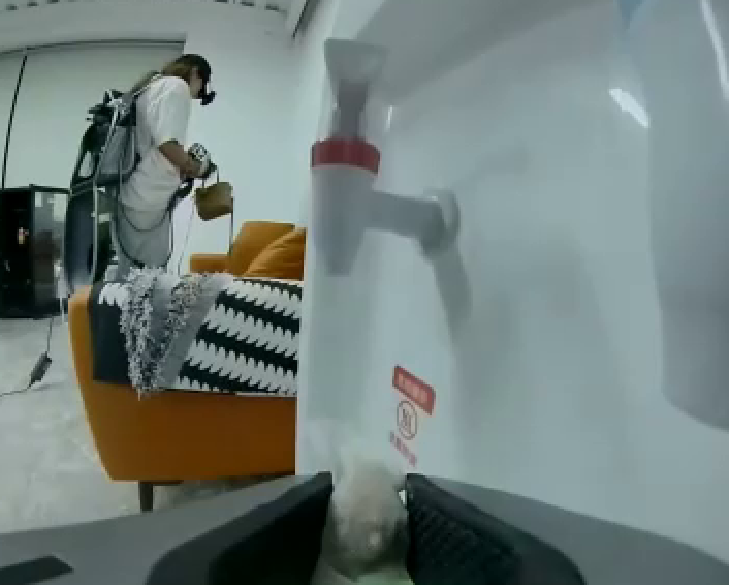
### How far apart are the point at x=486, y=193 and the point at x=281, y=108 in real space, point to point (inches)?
Roughly 118 in.

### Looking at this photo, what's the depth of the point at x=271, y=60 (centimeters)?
247 cm, roughly.

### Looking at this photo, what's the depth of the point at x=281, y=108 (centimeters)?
Somewhere near 252 cm.

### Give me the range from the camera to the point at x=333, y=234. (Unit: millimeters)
Estimated at 105 mm.

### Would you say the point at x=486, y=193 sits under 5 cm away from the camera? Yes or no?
no

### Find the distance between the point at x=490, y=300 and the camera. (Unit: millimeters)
Estimated at 98 mm.

